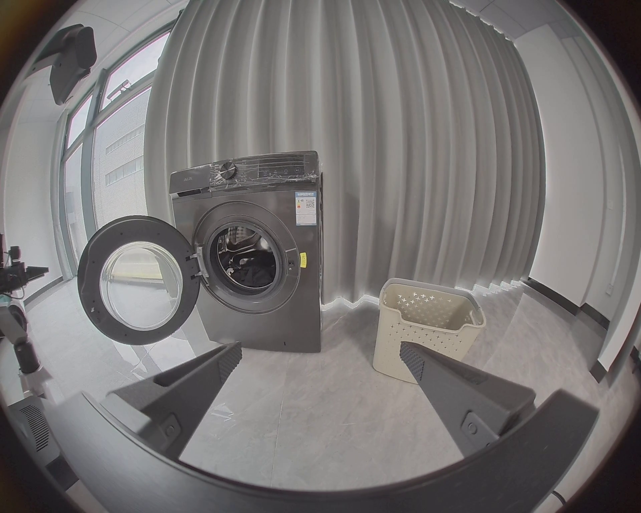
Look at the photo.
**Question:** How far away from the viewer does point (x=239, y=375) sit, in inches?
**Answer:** About 24.4 inches from the camera.

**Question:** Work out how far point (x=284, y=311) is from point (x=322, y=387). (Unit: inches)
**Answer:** It's about 13.6 inches.

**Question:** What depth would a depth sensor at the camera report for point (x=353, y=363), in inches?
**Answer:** 27.6 inches or so.

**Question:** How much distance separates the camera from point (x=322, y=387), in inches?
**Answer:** It's about 23.2 inches away.

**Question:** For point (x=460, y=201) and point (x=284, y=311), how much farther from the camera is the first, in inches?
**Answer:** Roughly 10.4 inches farther from the camera.

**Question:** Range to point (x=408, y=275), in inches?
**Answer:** It's roughly 43.2 inches from the lens.

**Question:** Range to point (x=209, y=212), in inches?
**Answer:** Roughly 21.9 inches.

